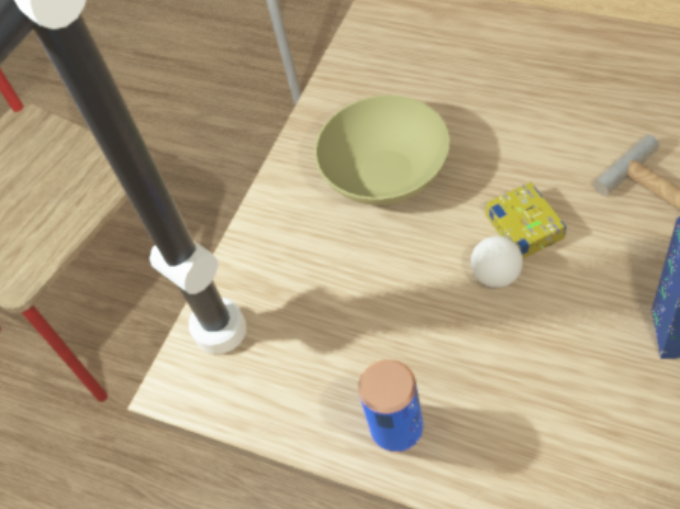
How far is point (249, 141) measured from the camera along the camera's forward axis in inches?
101.40

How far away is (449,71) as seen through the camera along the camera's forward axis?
143.2 centimetres

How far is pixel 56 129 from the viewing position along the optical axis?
2.055 meters

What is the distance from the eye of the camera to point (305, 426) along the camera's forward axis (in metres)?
1.129

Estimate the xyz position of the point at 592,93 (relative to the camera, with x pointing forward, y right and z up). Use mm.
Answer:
(1365, 380, 242)

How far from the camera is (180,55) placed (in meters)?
2.819

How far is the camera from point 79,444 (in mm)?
2118

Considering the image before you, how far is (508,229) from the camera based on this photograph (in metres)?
1.213

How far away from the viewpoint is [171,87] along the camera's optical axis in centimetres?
274.6

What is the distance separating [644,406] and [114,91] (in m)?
0.703

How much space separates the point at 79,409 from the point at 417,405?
1360 millimetres

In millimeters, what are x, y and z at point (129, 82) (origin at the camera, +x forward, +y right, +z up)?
(2784, -643, 524)

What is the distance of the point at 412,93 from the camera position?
1418 mm

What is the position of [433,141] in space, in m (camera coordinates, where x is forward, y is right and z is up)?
(1.319, 0.136, 0.164)
